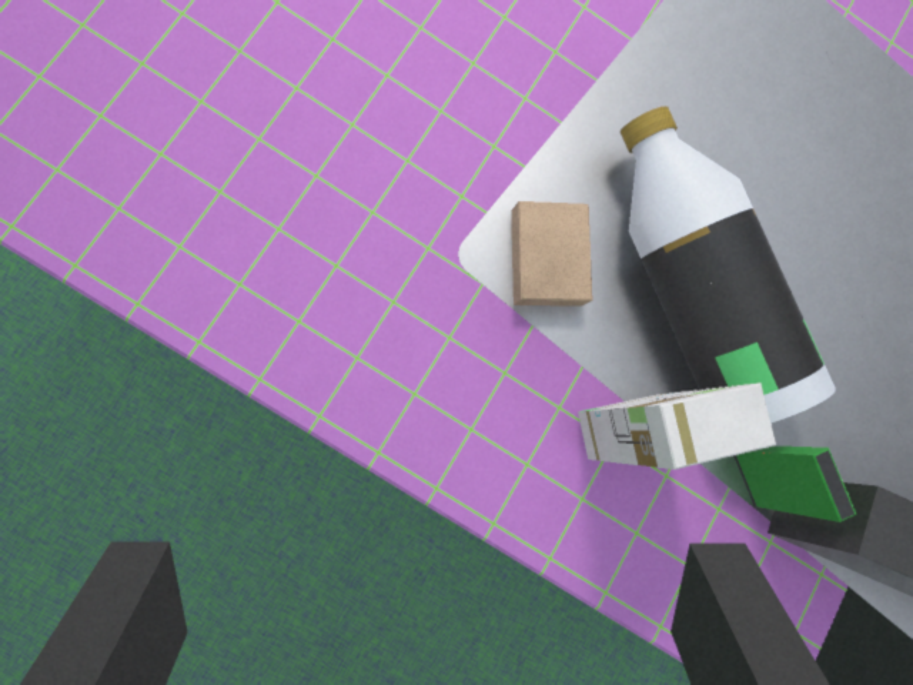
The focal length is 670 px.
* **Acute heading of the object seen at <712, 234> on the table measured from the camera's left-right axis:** 67 deg
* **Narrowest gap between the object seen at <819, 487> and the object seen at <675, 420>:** 0.043 m
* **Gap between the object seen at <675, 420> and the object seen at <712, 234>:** 0.015 m
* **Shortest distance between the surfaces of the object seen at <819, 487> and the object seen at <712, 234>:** 0.020 m
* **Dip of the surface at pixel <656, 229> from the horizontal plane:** 64 deg
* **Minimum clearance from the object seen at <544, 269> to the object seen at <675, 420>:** 0.062 m
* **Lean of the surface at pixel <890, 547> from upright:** 90 deg
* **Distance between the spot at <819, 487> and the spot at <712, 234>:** 0.142 m
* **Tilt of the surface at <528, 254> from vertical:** 88 deg
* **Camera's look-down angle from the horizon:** 78 deg
